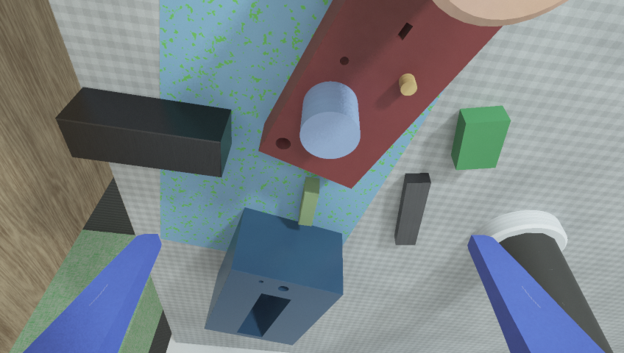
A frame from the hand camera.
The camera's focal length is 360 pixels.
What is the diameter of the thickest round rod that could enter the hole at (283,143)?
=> ~0.5 inches.
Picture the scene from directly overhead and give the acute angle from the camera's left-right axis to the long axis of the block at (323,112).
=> ~62°.
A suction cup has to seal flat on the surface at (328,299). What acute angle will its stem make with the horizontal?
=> ~90°.
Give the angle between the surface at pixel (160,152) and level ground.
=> ~0°.
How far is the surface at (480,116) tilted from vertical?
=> ~0°.
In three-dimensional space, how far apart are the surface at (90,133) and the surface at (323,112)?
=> ~7.1 inches.
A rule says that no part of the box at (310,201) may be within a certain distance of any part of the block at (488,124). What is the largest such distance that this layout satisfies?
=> ~4.8 inches.
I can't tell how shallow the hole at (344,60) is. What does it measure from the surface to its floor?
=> ~0.2 inches.
